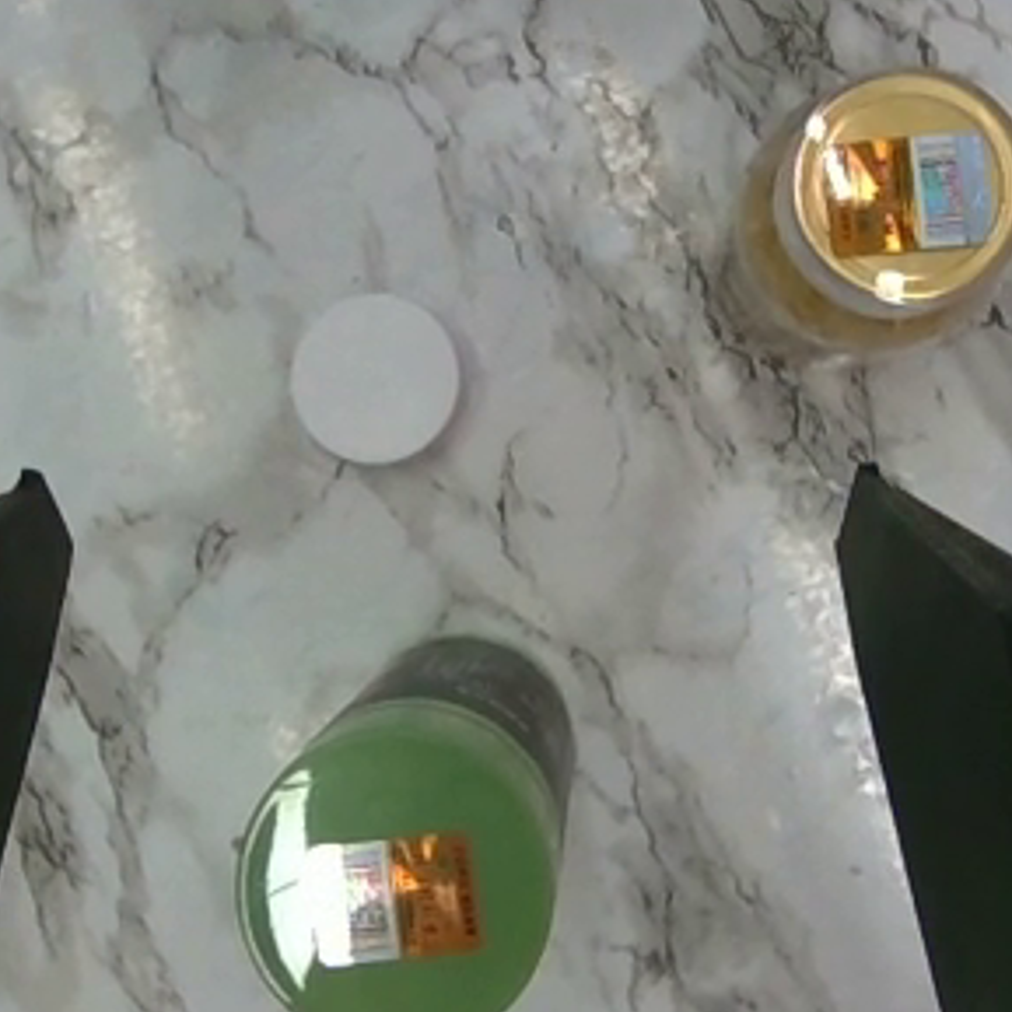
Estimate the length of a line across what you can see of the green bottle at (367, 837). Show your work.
Real size ≈ 4.8 cm
Edges: (251, 823), (560, 862)
Size in the image = sqrt((560 - 251)^2 + (862 - 823)^2) = 311 px
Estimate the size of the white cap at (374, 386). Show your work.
Real size ≈ 3.8 cm
Edges: (374, 295), (374, 463)
Size in the image = 463 - 295 = 168 px
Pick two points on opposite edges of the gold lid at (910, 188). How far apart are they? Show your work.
Real size ≈ 3.9 cm
Edges: (873, 310), (944, 79)
Size in the image = sqrt((944 - 873)^2 + (310 - 79)^2) = 242 px
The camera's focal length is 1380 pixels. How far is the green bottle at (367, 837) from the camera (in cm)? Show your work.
Distance from the camera = focal length * real size / size in the image = 1380 * 4.8 / 311 = 21.3 cm
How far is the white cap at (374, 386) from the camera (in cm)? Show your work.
Distance from the camera = focal length * real size / size in the image = 1380 * 3.8 / 168 = 31.2 cm
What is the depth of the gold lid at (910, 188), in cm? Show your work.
Distance from the camera = focal length * real size / size in the image = 1380 * 3.9 / 242 = 22.2 cm
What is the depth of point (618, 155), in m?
0.320
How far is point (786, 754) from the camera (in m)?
0.308
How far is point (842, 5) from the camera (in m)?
0.318
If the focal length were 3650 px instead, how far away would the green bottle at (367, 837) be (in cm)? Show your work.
Distance from the camera = focal length * real size / size in the image = 3650 * 4.8 / 311 = 56.3 cm
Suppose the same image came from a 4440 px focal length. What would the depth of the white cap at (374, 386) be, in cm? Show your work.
Distance from the camera = focal length * real size / size in the image = 4440 * 3.8 / 168 = 100.4 cm
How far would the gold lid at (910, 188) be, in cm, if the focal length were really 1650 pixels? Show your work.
Distance from the camera = focal length * real size / size in the image = 1650 * 3.9 / 242 = 26.6 cm
